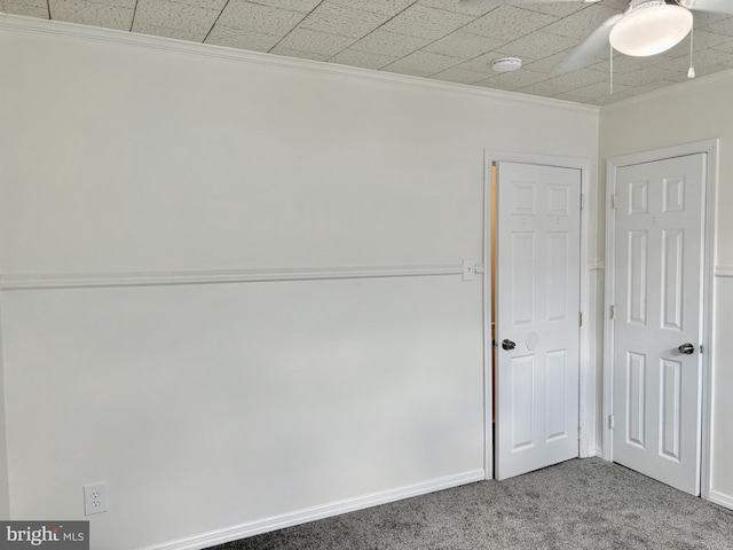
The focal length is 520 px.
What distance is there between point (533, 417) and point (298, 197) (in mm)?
2067

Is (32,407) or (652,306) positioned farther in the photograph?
(652,306)

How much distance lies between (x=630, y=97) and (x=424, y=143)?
4.69 feet

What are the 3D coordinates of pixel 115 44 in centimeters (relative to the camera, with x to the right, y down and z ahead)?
(-108, -99, 225)

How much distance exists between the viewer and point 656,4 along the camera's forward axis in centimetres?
161

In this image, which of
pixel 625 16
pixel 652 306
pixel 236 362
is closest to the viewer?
pixel 625 16

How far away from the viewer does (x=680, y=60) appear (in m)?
2.58

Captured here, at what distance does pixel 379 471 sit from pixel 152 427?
125 cm

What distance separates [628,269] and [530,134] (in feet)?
3.50

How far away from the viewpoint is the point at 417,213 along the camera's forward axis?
9.68ft

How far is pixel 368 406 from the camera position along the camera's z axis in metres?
2.87

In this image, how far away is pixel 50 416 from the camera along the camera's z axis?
87.0 inches

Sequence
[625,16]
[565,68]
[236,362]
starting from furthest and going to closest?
[236,362] → [565,68] → [625,16]

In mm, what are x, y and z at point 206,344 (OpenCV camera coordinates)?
(-759, 329, 2480)

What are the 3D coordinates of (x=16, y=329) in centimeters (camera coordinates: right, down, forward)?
(-143, 22, 214)

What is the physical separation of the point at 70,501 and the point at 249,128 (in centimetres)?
185

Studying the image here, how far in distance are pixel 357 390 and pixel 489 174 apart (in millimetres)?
1490

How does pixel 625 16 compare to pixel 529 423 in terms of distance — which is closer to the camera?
pixel 625 16

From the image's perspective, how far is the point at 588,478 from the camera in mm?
3281

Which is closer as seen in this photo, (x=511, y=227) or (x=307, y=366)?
(x=307, y=366)

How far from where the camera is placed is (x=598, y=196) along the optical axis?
3.55 metres

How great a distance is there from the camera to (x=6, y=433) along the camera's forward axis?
84.3 inches

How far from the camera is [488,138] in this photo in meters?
3.14
